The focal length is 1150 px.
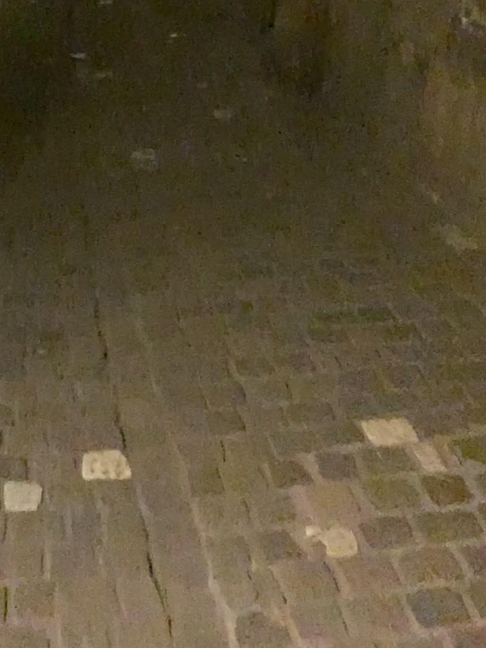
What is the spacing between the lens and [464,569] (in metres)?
2.19

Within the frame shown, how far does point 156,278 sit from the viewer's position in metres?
3.35

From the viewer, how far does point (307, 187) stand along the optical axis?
4051mm

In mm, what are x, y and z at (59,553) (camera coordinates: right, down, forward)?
(-348, 431, 2197)

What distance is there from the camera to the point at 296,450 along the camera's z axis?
2.55 metres

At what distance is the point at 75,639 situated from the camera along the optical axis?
1.99 metres

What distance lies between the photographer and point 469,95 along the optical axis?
3646 mm

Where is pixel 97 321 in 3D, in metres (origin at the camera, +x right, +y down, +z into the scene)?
(-0.39, -0.01, 3.09)

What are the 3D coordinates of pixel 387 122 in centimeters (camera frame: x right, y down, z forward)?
(55, -77, 437)

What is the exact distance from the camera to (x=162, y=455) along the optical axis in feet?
8.28

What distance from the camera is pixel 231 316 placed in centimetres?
314

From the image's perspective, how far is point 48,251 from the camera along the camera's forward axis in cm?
350
